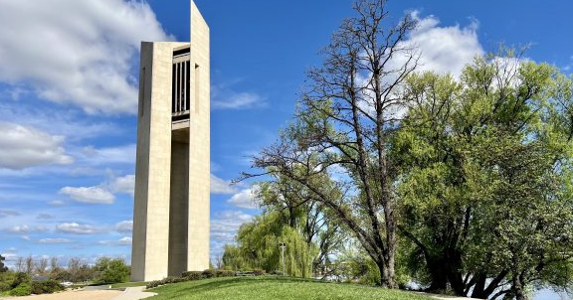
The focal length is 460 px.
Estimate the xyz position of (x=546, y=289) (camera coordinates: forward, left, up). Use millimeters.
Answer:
(23718, -13501, -7255)

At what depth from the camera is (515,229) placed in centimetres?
1926

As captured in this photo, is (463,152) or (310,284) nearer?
(310,284)

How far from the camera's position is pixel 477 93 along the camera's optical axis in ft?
81.9

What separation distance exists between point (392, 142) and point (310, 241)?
15327 mm

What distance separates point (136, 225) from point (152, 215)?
1694 millimetres

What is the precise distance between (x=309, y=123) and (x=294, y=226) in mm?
16689

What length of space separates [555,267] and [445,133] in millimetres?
8430

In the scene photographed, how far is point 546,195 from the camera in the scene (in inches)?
817

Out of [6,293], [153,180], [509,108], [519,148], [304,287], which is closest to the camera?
[304,287]

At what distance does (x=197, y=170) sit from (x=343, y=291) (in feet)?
90.8

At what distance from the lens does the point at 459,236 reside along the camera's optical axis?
73.7 ft

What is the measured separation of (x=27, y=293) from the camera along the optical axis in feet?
99.3

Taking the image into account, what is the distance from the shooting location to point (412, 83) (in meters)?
26.1

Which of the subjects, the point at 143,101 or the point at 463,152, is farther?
the point at 143,101

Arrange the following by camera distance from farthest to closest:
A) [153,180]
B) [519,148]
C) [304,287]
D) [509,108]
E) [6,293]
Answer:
[153,180], [6,293], [509,108], [519,148], [304,287]

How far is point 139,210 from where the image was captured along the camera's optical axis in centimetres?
3698

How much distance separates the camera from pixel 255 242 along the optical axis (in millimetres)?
37384

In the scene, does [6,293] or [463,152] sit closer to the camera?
[463,152]

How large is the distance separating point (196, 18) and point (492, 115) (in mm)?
27542

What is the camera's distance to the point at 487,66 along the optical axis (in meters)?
25.4

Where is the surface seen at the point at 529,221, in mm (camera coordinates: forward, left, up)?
(20100, -10693, -3128)

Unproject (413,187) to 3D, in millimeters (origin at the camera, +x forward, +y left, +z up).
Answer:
(22536, -6241, -1837)
